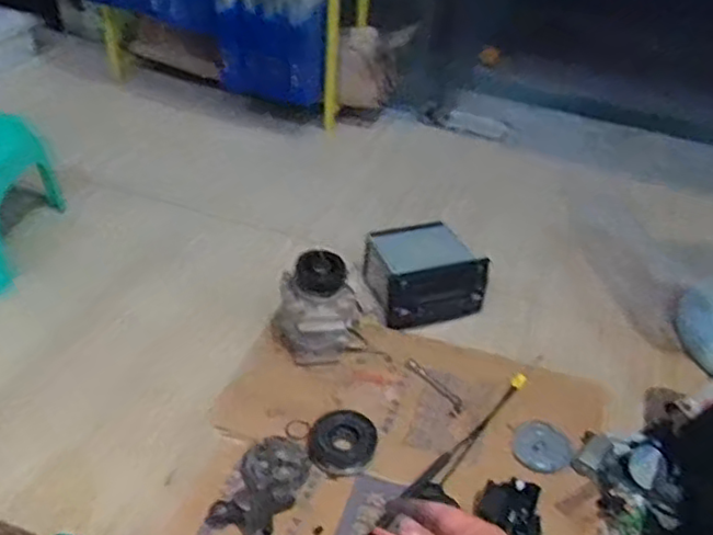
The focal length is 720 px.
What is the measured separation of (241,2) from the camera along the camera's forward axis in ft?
5.998

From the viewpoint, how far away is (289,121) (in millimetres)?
2084

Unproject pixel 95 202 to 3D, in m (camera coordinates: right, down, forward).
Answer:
(-0.609, -0.152, 1.697)

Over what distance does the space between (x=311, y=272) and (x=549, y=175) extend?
3.012 ft

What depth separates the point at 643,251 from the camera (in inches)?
69.34

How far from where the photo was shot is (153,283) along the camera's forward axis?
1.494 meters

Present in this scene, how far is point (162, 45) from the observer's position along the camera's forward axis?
209.3 cm

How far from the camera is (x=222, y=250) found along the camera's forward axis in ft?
5.044

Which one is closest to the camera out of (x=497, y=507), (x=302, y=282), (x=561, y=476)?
(x=497, y=507)

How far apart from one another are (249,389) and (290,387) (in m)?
0.071

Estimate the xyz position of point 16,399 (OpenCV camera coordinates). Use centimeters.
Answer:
(-59.1, 23.0, 126.7)

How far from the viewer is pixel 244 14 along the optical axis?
1.854 metres

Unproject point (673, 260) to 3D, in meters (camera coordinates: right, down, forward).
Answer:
(0.782, -0.018, 1.746)

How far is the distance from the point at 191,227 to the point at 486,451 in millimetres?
839

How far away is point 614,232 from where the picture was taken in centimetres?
180.4

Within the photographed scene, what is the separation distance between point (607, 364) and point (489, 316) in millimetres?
261

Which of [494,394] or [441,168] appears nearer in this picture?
[494,394]

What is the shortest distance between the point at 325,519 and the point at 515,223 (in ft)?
3.478

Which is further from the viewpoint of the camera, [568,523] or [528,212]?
[528,212]

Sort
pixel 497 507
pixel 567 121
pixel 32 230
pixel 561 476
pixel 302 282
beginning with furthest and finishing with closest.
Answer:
1. pixel 567 121
2. pixel 32 230
3. pixel 302 282
4. pixel 561 476
5. pixel 497 507

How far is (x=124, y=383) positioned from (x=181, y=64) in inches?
43.52

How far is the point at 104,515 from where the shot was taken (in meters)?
1.046

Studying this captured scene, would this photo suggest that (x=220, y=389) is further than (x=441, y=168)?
No
